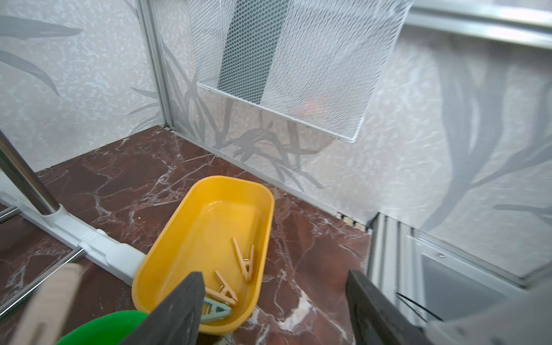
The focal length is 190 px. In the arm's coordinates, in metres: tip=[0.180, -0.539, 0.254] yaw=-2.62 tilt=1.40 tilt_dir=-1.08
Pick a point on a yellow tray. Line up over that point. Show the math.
Yellow tray: at (208, 208)
Going straight down, the gripper lands: below the picture
Gap right in the picture ≈ -0.107 m
Gap up in the picture ≈ 0.241 m
Picture right, in the arm's axes = (cos(yaw), sin(yaw)) = (cos(-2.62), sin(-2.62)) = (-0.867, -0.498)
Picture up, in the arm's axes = (-sin(yaw), cos(yaw)) = (0.498, -0.867)
Move = gap right × picture right + gap up × picture up = -0.107 × (-0.867, -0.498) + 0.241 × (0.498, -0.867) = (0.213, -0.156) m
Target = tip + move = (0.180, -0.539) + (0.213, -0.156) = (0.393, -0.695) m
Distance to move = √(0.213² + (-0.156)²) = 0.264 m
Lined up before moving (within 0.02 m)? 0.264 ≥ 0.02, so no
